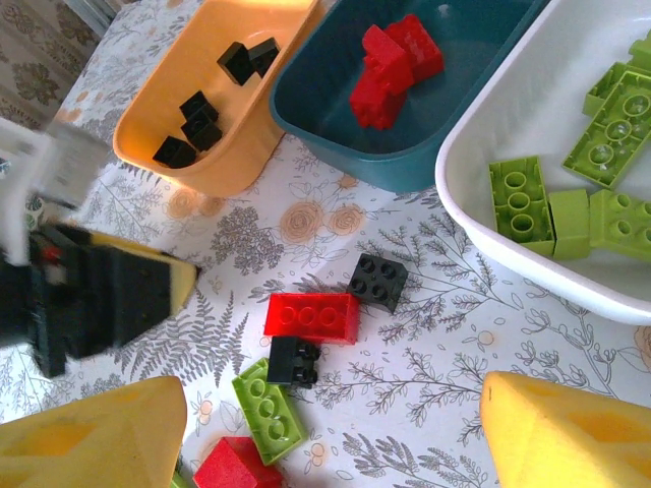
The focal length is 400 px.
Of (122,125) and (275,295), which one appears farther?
(122,125)

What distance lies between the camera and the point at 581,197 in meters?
0.23

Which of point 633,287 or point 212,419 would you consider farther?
point 212,419

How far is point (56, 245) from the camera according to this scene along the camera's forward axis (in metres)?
0.21

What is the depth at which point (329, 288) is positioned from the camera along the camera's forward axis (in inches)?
12.01

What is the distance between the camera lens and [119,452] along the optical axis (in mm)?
66

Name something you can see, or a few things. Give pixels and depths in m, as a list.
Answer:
- white tub (570, 280): 0.184 m

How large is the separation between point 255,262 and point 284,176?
0.286 feet

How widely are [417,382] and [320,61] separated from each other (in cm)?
27.4

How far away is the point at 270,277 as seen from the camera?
33.0 cm

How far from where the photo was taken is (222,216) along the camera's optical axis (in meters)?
0.38

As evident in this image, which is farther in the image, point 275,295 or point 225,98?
point 225,98

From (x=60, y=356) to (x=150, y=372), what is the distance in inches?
5.87

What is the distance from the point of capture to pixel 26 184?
0.640 feet

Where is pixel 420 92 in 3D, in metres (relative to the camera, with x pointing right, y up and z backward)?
(0.081, 0.134, -0.348)

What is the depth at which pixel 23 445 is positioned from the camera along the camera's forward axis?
6.4 cm

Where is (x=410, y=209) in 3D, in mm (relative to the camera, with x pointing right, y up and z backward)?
(63, 26, -306)

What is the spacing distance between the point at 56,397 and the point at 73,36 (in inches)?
25.63
